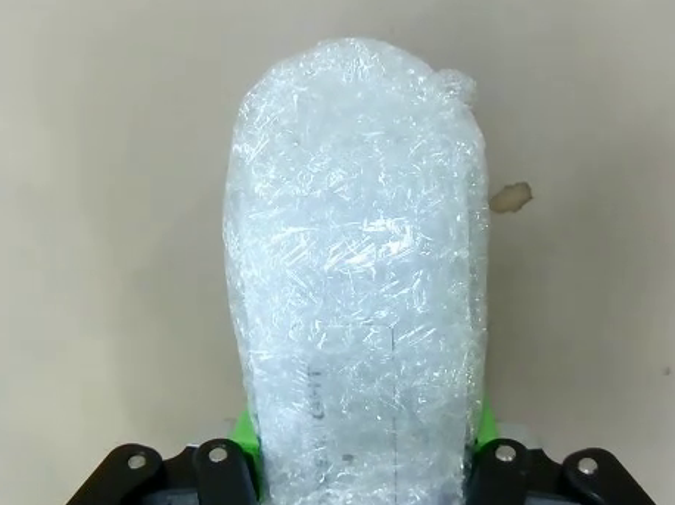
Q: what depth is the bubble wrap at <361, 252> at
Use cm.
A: The depth is 9.8 centimetres.
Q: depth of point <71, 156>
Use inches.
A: Maybe 8.4 inches.
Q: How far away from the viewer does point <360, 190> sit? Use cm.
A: 9.6 centimetres, roughly.
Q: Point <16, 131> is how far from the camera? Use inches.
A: The depth is 8.5 inches.
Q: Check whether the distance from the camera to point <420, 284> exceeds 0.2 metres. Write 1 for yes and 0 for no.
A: 0
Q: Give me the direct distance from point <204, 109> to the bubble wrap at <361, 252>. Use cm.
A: approx 12.6 centimetres
